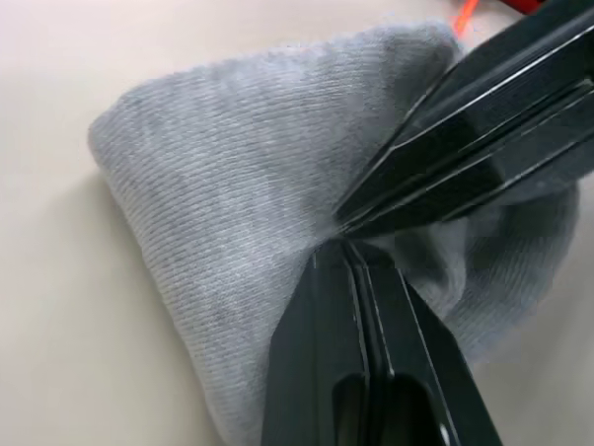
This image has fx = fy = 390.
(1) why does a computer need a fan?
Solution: It moves hot air away from parts like the processor so they don't overheat.
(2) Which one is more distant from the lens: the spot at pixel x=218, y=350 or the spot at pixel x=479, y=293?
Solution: the spot at pixel x=479, y=293
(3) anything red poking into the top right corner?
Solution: Yes, a bit of red.
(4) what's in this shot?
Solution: Two black gripper fingers are at a bundled piece of grey ribbed fabric, probably a sock, on a pale surface.
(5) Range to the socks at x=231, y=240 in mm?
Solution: 79 millimetres
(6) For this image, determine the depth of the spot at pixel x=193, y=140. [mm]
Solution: 80 millimetres
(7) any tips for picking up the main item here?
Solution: Pinch a good fold of the cloth and lift gently so it doesn't slip or unroll.
